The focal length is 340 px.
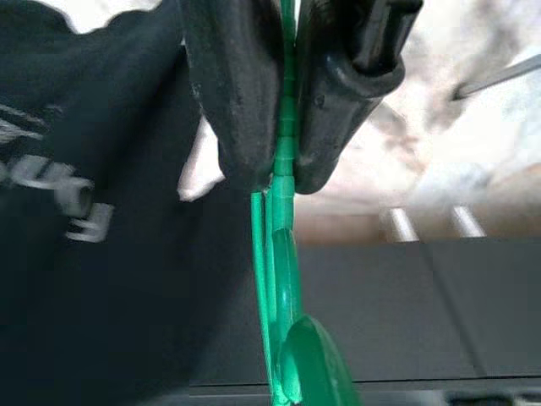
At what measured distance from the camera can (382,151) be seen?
2.827ft

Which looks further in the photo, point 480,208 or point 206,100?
point 480,208

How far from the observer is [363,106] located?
6.0 centimetres

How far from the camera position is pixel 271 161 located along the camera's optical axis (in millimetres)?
75

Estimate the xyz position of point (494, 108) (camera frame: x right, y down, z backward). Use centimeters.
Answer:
(53.3, -23.3, -80.2)

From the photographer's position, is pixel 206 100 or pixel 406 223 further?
pixel 406 223

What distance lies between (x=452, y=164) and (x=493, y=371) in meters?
0.536

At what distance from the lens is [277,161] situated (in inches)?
3.09

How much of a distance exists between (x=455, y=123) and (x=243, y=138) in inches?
35.53

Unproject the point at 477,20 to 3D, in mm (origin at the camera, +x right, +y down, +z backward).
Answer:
(416, -373, -679)

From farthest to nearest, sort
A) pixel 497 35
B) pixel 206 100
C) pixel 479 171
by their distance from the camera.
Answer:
pixel 479 171
pixel 497 35
pixel 206 100

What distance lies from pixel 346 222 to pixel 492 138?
43.3cm

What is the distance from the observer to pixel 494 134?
844 mm

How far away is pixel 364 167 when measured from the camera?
2.915ft

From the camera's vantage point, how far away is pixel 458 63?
2.390 ft

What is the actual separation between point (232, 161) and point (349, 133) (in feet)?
0.082

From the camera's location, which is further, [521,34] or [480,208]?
[480,208]

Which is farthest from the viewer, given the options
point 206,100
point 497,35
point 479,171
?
point 479,171

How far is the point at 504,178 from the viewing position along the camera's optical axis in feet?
3.061

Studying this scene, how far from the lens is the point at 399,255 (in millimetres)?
774

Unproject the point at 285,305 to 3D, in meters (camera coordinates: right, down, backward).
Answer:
(0.004, 0.024, -0.081)

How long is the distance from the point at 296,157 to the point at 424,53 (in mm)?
777

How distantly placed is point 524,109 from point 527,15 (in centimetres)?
21.7
